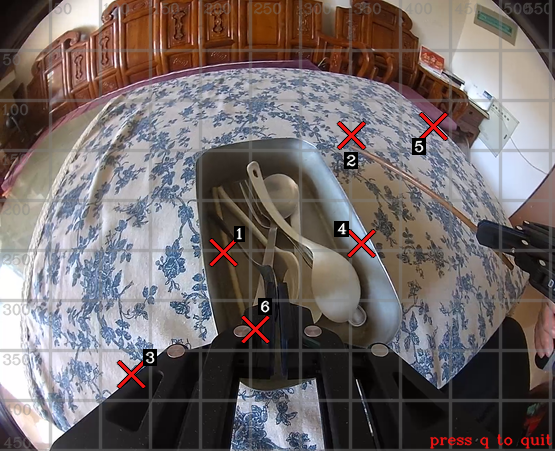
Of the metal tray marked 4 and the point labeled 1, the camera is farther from the point labeled 1.
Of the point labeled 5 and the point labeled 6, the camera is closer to the point labeled 6.
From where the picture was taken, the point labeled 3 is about 12.5 cm away.
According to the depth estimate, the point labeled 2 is 32.6 cm from the camera.
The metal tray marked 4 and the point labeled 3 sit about 23.2 cm from each other.
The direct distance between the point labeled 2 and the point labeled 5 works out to 38.3 cm.
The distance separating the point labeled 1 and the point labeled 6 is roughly 11.9 cm.
